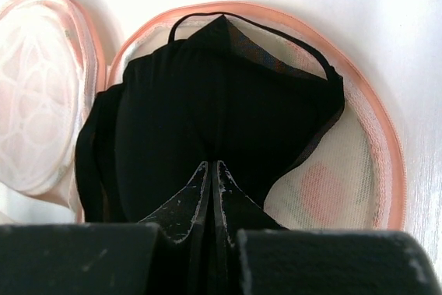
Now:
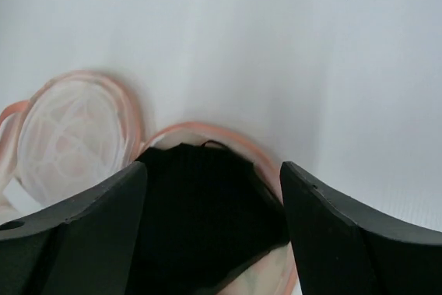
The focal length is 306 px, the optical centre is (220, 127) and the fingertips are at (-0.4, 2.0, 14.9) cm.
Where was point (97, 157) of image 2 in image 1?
[64, 108]
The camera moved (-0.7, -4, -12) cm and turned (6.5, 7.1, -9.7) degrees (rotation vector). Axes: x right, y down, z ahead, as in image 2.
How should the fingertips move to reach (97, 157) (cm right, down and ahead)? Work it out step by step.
Same point in image 1: (64, 108)
Lens distortion: small
Without the rotation = (64, 108) rotated by (-6.5, -7.1, 9.7) degrees = (17, 111)
Parallax in x = 17 - 97 = -80 px
Pixels from centre = 17 - 220 = -203 px
Depth = (focal length * move right - pixels from centre * move ahead) / parallax = (306 * (-0.7) - (-203) * (-12)) / (-80) = (-214.2 - 2436) / (-80) = -2650.2 / (-80) = 33.1 cm
Right of the camera = (x - centre x) * depth / focal length = (97 - 220) * 33.1 / 306 = -13.3 cm
Down from the camera = (y - centre y) * depth / focal length = (157 - 127) * 33.1 / 306 = 3.2 cm
Offset = (right, down, depth) - fingertips = (-13.3, 3.2, 33.1) - (-0.4, 2.0, 14.9) = (-12.9, 1.2, 18.2) cm
Would closing now pinch that exact spot? no
